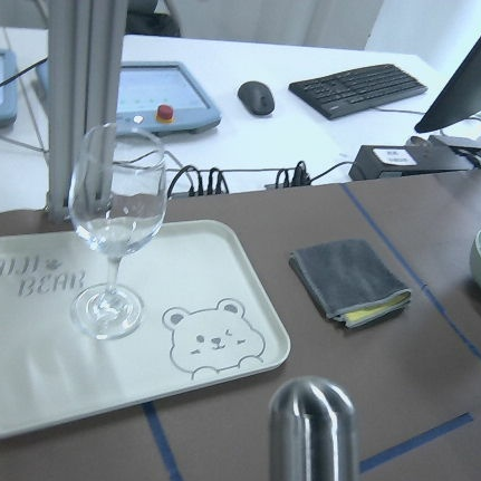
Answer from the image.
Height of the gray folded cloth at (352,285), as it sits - 20 mm
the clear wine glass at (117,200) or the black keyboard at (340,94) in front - the clear wine glass
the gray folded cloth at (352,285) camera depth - 644 mm
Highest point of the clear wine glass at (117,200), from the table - 195 mm
